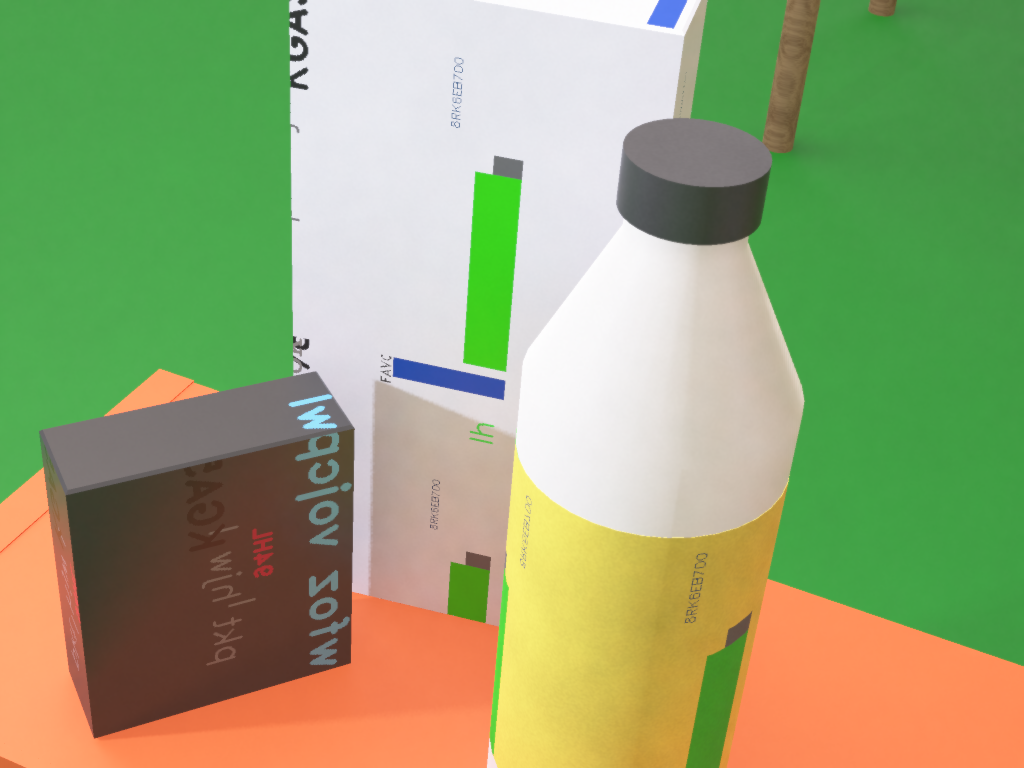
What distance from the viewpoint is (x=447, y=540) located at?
0.458 meters

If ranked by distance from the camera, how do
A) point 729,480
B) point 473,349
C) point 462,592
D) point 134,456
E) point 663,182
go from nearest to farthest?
point 663,182
point 729,480
point 134,456
point 473,349
point 462,592

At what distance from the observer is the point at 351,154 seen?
396 millimetres

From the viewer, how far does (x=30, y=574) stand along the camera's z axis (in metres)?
0.477

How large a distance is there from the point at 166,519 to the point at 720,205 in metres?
0.166

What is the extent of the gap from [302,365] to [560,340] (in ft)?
0.386

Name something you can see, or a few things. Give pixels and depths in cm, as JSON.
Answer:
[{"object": "box", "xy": [202, 547], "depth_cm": 40.6}]

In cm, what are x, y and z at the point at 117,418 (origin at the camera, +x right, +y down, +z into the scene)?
(-9.9, 0.9, 40.2)

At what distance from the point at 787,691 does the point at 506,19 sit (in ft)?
0.691

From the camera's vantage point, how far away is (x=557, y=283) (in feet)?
1.316

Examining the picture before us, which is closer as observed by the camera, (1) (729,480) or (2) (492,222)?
(1) (729,480)

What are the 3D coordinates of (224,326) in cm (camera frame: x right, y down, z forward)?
(-20.7, -4.1, 115.2)

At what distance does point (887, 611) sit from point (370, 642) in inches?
22.04

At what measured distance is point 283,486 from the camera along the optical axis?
40.7 centimetres

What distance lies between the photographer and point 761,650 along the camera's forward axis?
0.472 metres

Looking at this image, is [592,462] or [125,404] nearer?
[592,462]

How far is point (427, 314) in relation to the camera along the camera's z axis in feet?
1.367

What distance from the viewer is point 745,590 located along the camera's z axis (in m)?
0.360
